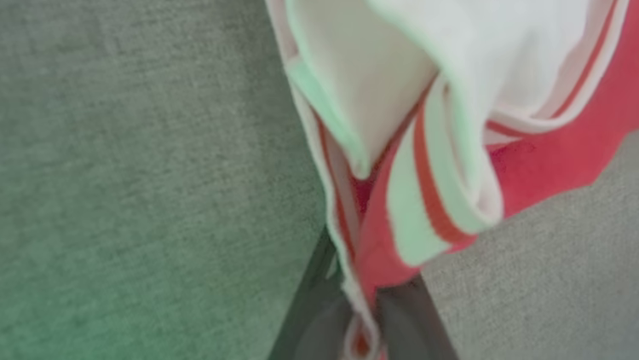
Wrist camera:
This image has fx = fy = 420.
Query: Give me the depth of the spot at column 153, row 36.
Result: about 9.9 centimeters
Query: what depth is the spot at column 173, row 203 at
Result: about 10.5 centimeters
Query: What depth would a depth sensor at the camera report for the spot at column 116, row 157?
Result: about 10.0 centimeters
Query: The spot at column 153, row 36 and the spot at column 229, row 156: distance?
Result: about 3.3 centimeters
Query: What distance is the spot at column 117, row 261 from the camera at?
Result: about 10.3 centimeters
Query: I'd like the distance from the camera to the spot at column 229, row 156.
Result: about 10.7 centimeters
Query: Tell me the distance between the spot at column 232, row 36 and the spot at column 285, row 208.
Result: about 4.6 centimeters
